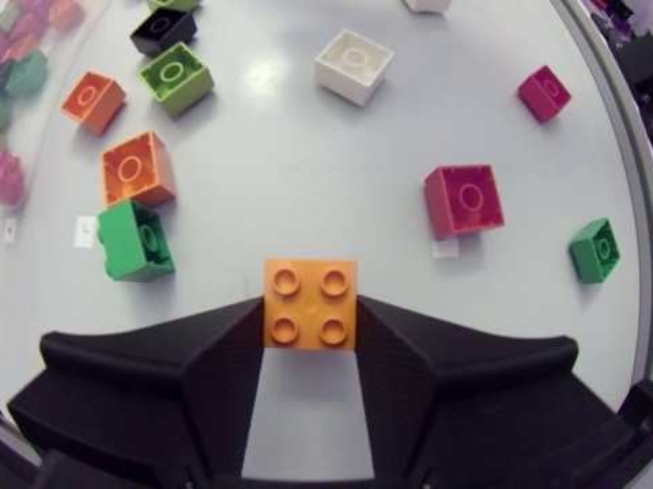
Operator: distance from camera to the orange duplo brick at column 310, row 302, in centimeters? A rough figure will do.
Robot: 10
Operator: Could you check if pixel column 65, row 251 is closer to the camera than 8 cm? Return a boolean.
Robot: false
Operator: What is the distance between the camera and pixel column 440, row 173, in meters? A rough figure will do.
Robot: 0.13
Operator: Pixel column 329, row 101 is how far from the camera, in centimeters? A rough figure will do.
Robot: 16
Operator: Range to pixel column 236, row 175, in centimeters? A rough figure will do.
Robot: 15
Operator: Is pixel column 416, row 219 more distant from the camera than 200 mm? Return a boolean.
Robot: false
